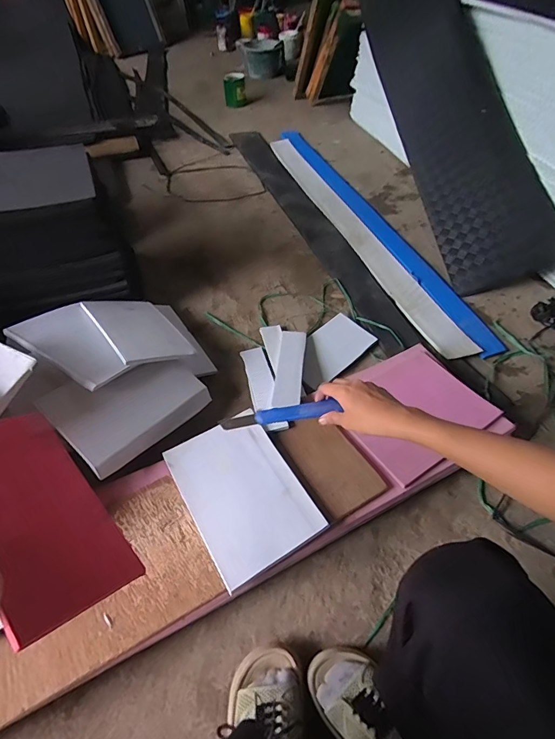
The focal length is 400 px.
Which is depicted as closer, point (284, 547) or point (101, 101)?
point (284, 547)

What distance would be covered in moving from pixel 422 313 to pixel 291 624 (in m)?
0.773

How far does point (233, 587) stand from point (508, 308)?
3.228ft

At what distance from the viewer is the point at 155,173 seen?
1.570 meters

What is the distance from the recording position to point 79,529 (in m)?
0.463

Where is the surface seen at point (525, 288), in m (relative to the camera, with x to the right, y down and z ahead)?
(0.717, -0.235, 1.158)

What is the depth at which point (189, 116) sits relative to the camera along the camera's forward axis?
1.926 meters

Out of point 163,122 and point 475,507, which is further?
point 163,122

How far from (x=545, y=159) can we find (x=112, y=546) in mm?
1369

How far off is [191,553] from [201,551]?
0.053 feet

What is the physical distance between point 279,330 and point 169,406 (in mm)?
350

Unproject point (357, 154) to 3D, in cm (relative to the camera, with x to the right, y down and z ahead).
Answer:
(33.2, -90.0, 166.8)

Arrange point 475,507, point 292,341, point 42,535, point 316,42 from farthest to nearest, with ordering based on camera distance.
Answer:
1. point 316,42
2. point 292,341
3. point 475,507
4. point 42,535

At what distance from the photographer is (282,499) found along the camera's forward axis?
26.74 inches

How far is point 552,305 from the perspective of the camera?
1.053 m

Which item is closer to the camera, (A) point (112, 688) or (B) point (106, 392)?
(A) point (112, 688)

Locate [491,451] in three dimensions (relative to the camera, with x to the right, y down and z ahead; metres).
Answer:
(0.202, 0.078, 0.377)

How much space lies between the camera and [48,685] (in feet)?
1.713

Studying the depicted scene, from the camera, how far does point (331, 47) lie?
1.809 m

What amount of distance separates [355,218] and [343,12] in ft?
3.441

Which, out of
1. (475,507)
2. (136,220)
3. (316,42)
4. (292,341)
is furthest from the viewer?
(316,42)

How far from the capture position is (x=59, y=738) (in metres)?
0.547

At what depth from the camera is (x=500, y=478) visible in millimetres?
376
